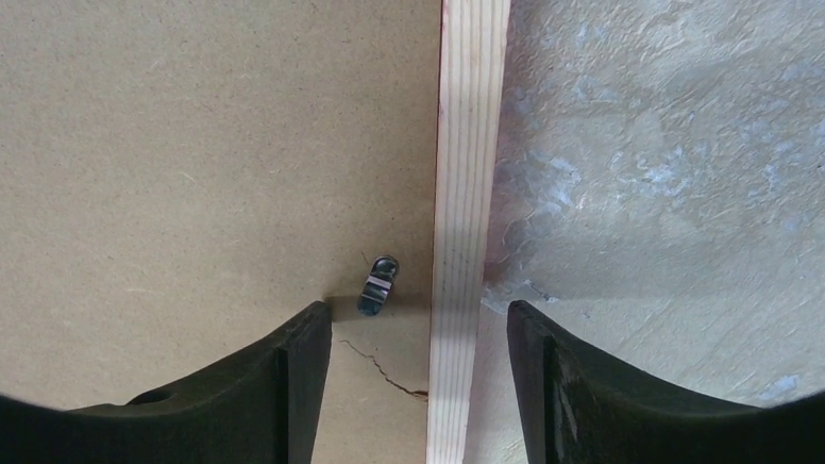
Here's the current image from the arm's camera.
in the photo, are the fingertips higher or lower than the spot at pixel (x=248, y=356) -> Higher.
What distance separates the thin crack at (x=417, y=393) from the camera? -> 17.5 cm.
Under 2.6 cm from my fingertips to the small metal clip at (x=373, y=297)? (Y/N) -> Y.
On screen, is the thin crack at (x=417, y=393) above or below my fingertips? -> Below.
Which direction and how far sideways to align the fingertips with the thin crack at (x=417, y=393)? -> 0.1 cm to the left.
